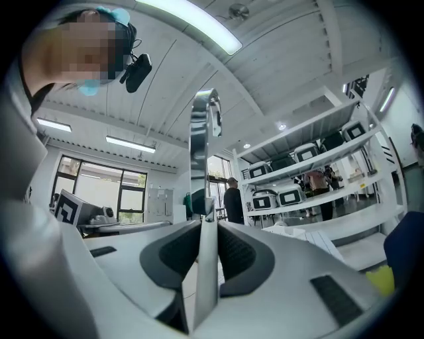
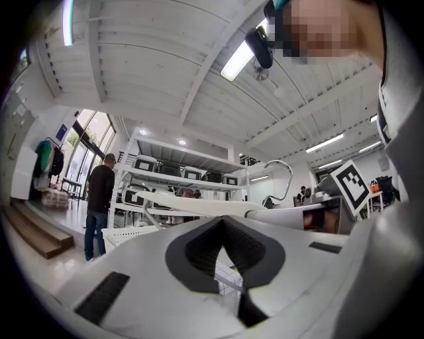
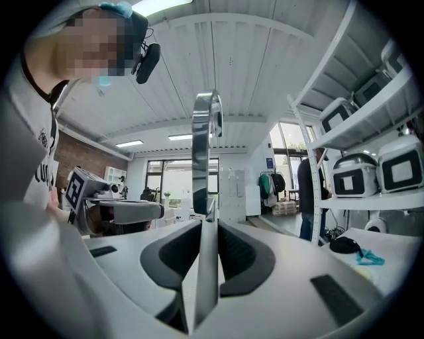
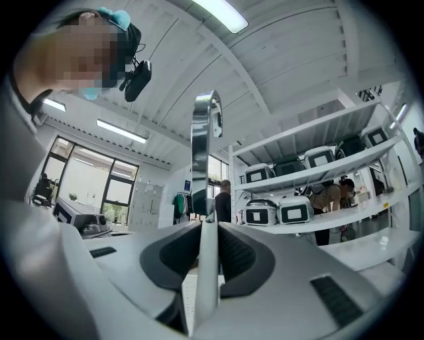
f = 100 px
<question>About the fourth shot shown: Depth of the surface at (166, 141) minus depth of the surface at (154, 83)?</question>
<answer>~1.33 m</answer>
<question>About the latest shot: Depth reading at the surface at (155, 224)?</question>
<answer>~2.47 m</answer>
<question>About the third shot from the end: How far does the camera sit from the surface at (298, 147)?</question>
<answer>~2.85 m</answer>
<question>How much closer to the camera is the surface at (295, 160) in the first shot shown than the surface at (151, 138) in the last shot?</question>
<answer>1.28 m</answer>
